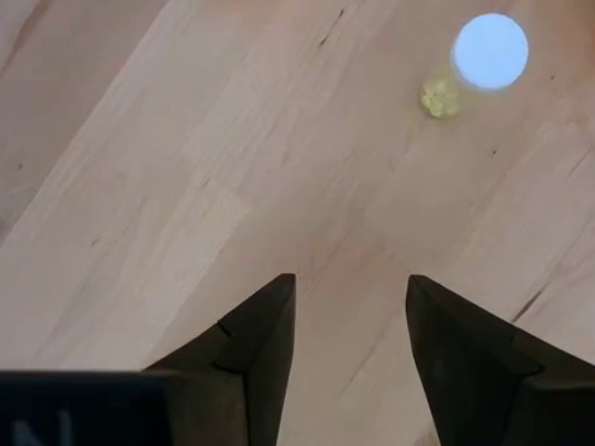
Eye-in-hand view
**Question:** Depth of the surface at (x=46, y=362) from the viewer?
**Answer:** 21.9cm.

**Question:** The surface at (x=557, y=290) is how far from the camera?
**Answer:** 20.6cm.

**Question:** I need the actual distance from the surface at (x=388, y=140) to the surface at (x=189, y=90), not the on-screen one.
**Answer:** 10.4cm.

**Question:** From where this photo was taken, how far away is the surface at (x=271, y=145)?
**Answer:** 20.8cm.

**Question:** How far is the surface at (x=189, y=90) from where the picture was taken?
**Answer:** 20.8cm.

